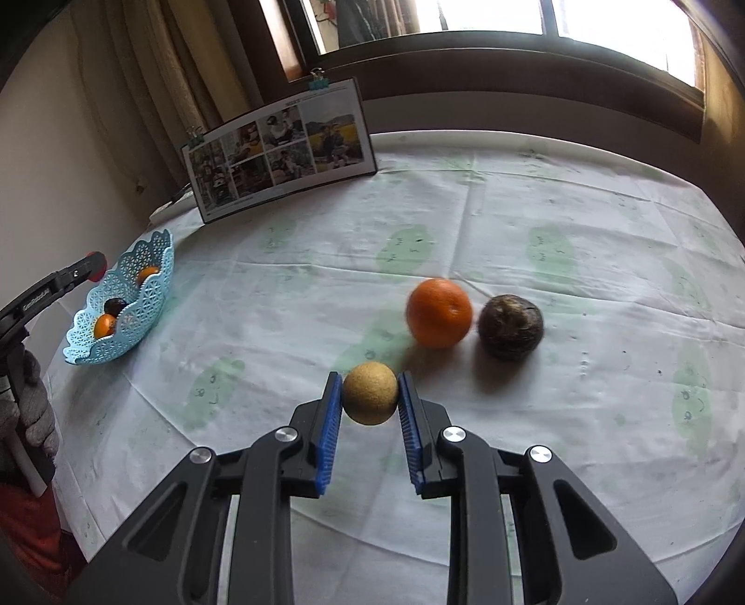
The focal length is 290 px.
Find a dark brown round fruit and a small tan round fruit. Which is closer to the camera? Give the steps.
Dark brown round fruit: at (511, 326), depth ~ 14.0 cm
Small tan round fruit: at (369, 393), depth ~ 10.7 cm
Comparison: 10.7 < 14.0
Closer to the camera: small tan round fruit
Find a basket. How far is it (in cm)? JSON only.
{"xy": [139, 298], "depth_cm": 20.3}
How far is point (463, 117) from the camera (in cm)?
54.5
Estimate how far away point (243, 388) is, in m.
0.178
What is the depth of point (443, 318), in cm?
14.4
